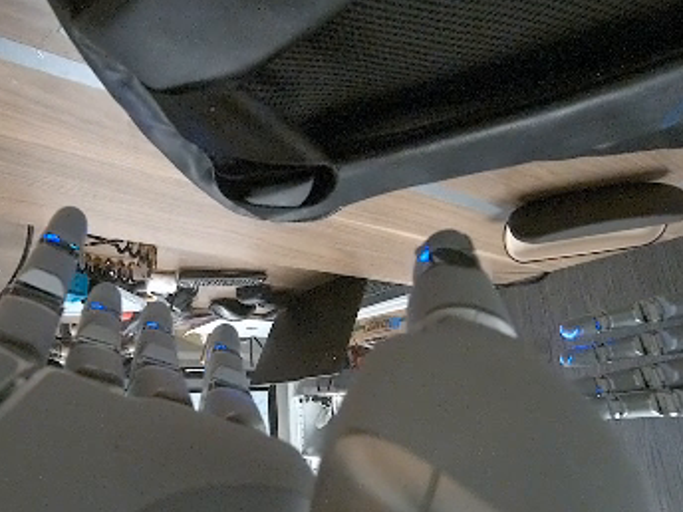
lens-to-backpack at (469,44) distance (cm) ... 20.0
